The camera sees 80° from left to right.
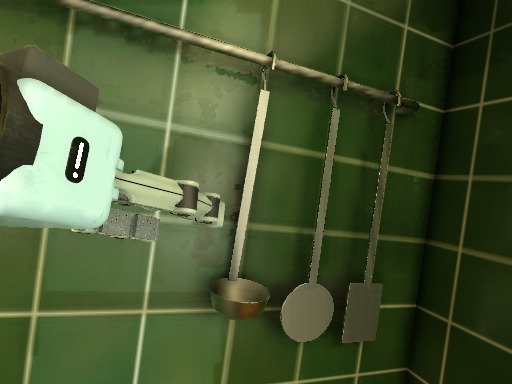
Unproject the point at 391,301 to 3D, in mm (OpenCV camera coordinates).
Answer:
(221, 179, 501)

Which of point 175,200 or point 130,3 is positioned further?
point 130,3

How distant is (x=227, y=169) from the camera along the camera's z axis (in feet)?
1.270

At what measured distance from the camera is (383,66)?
1.526 feet

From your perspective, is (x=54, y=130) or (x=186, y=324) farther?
(x=186, y=324)

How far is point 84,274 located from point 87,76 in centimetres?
21.3

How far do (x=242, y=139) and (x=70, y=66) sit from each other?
201 mm

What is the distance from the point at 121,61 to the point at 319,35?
0.260m

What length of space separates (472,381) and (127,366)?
45.9cm

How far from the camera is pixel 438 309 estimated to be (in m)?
0.483

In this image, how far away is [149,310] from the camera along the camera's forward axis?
0.364m

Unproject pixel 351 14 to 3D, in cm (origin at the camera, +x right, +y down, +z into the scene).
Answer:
(13.7, -25.4, 43.9)

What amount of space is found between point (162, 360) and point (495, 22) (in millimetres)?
659

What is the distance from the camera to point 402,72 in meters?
0.479

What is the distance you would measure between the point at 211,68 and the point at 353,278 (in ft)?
1.185

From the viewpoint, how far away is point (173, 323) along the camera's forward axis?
1.230 feet

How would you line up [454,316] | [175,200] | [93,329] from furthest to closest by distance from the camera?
[454,316]
[93,329]
[175,200]

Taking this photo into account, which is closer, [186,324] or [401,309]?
[186,324]

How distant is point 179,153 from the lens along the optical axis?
0.365 m

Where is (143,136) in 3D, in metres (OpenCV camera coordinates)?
(-0.128, -0.063, 0.349)

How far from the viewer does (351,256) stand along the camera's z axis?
0.466 meters

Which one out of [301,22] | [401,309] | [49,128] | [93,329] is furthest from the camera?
[401,309]

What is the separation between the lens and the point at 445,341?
467 mm
